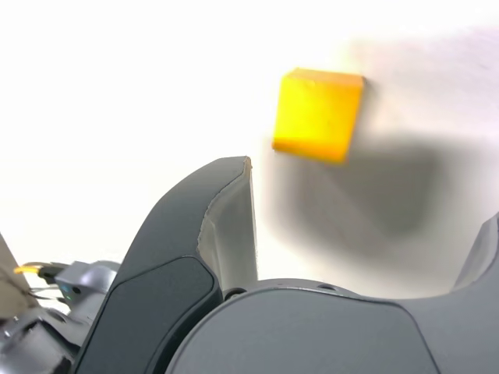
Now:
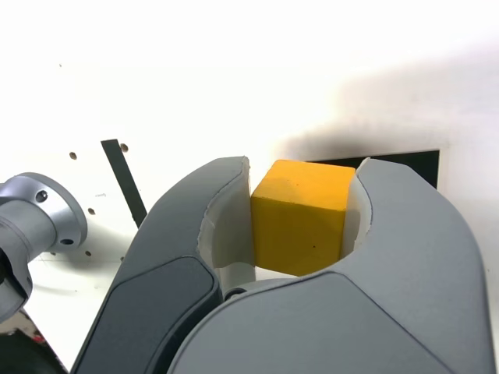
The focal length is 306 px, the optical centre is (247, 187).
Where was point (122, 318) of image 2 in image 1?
on the gripper
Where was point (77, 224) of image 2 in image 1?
hidden
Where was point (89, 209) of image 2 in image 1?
hidden
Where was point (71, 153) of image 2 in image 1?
hidden
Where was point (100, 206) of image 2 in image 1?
hidden
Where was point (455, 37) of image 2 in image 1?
out of view
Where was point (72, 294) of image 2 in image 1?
hidden
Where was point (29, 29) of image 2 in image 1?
[160, 159]
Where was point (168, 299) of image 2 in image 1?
on the gripper
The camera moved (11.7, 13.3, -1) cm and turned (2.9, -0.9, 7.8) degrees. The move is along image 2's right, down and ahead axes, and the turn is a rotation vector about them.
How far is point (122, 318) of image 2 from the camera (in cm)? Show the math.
In image 1: it moves with the camera, so can't triangulate
Depth ≈ 6.5 cm
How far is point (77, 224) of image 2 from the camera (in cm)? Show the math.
In image 1: hidden, so can't triangulate
Depth ≈ 34.0 cm
